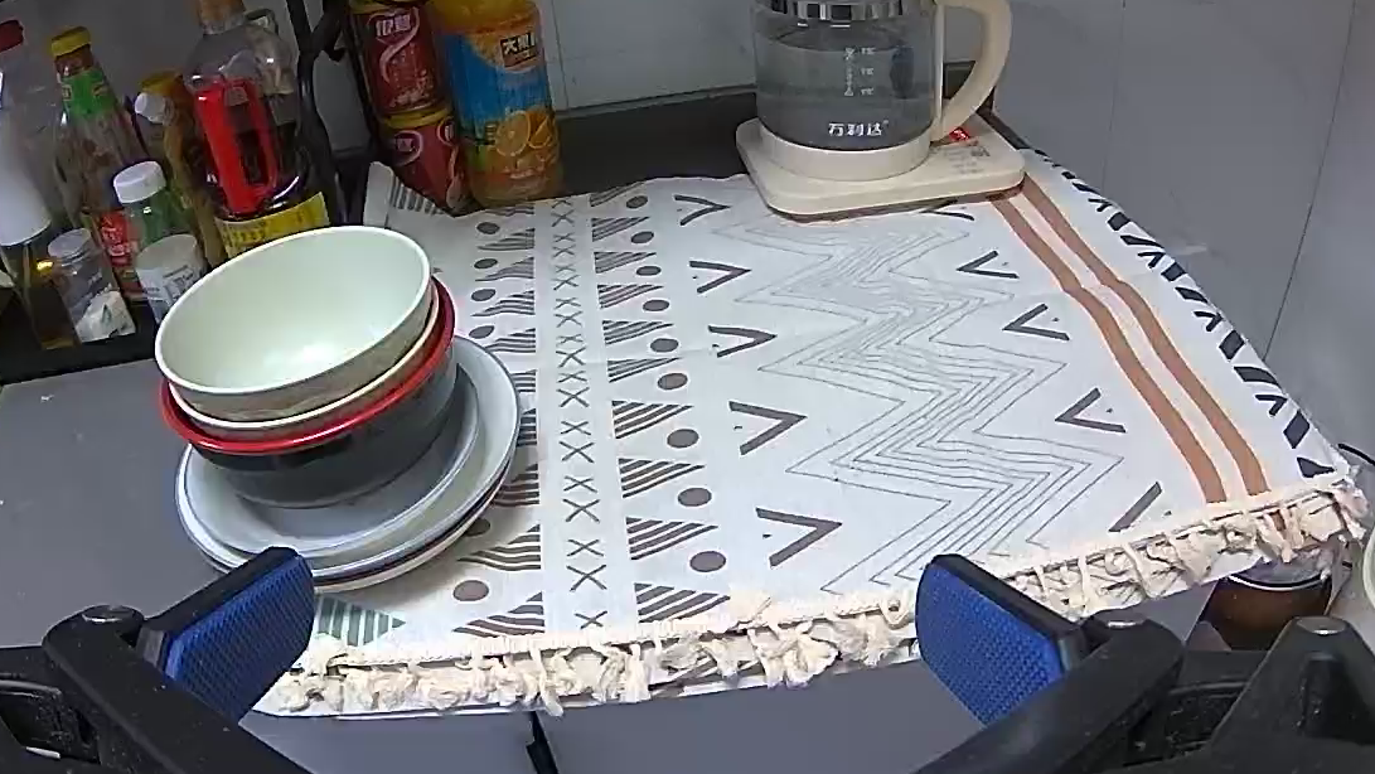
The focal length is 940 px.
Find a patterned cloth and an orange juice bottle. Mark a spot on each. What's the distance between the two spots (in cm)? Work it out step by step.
Patterned cloth: at (764, 414), depth ~ 53.8 cm
Orange juice bottle: at (492, 44), depth ~ 69.0 cm
Gap across the image ~ 32.0 cm
Depth gap = 69.0 - 53.8 = 15.2 cm
Distance = sqrt(gap across the image**2 + depth gap**2) = sqrt(32.0**2 + 15.2**2) = 35.4 cm
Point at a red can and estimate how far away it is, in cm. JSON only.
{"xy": [429, 163], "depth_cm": 75.9}
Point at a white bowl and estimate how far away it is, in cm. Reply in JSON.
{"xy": [309, 317], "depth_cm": 51.9}
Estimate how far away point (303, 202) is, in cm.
63.1
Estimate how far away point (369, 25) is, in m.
0.698
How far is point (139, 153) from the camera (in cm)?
65.7
